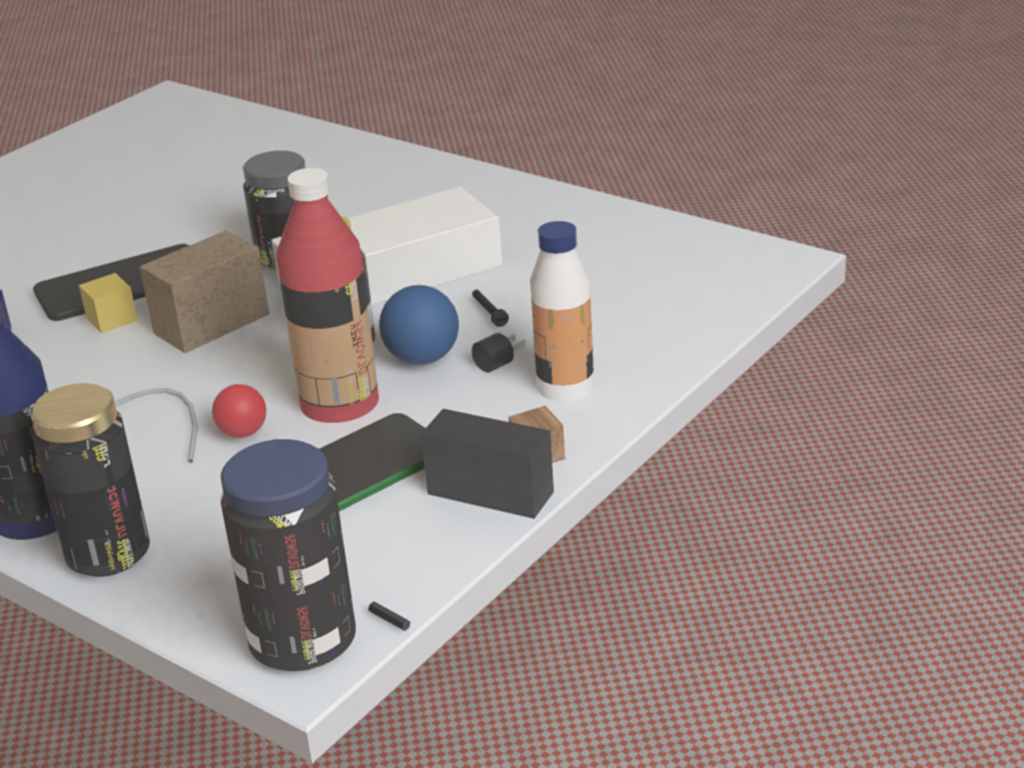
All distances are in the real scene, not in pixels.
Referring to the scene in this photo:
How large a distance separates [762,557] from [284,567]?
4.383ft

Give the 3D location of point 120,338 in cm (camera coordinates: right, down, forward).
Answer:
(-34.5, -4.0, 145.6)

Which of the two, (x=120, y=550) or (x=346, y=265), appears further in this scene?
(x=346, y=265)

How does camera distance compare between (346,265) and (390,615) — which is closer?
(390,615)

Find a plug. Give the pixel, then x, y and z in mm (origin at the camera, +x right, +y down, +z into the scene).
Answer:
[495, 351], at (-14, -27, 1355)

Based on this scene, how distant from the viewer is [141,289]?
4.966ft

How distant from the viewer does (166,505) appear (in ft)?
4.06

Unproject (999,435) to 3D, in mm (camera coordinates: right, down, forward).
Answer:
(728, 77, 2467)

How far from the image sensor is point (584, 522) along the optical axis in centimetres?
235.1

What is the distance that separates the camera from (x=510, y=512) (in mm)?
1202

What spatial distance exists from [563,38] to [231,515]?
311.6 cm

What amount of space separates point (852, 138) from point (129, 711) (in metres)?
1.99

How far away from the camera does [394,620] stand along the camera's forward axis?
110.0 cm

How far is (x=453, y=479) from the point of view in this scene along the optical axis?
120.9cm

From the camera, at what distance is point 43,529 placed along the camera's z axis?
1.21 metres

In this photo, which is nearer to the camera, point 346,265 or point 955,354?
point 346,265

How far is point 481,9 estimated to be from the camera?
164.91 inches

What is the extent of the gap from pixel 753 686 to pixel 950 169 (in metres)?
1.54
